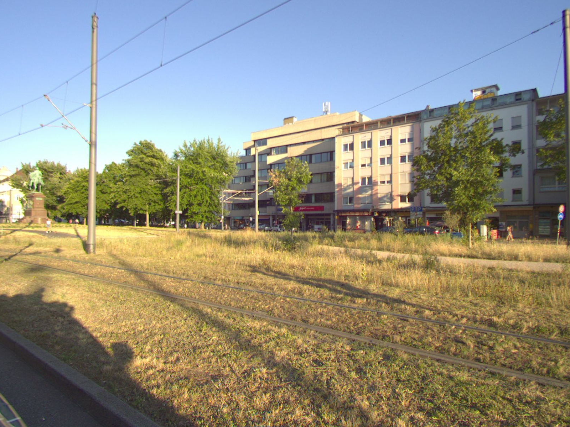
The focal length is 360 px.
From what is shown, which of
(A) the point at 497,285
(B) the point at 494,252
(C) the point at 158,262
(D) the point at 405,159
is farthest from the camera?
(D) the point at 405,159

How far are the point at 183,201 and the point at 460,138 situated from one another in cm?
4136

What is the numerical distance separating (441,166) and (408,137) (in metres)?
12.4

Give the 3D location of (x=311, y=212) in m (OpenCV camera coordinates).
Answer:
(5.22, -0.20, 71.27)

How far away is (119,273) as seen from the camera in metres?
10.6

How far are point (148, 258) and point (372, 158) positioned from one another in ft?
158

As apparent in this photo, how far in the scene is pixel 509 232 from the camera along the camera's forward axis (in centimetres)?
4042

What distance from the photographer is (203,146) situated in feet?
194

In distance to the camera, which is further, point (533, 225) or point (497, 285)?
point (533, 225)

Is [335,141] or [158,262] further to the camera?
[335,141]

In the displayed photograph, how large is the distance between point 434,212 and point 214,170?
117 ft

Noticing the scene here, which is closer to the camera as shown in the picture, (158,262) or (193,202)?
(158,262)

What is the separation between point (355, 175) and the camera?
59.5 metres

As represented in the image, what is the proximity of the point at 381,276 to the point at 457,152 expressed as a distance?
35877mm

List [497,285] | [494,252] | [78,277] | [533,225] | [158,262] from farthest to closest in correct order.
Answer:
[533,225] → [494,252] → [158,262] → [78,277] → [497,285]

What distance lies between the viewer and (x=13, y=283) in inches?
313

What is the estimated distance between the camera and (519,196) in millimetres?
45748

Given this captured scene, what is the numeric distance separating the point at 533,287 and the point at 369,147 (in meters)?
54.4

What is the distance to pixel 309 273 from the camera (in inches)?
426

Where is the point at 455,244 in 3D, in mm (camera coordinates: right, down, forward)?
(8927, 1607, 19213)

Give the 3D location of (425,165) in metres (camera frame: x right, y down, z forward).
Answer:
(15.72, -5.20, 40.85)

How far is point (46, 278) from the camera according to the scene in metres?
8.76

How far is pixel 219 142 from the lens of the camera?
207ft
